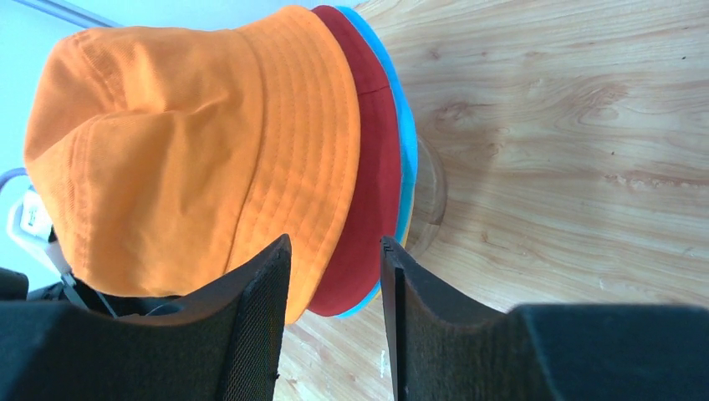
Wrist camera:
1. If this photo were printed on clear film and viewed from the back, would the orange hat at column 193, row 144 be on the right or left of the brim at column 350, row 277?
right
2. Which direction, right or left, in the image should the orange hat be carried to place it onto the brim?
right
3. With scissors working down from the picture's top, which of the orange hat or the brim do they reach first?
the orange hat
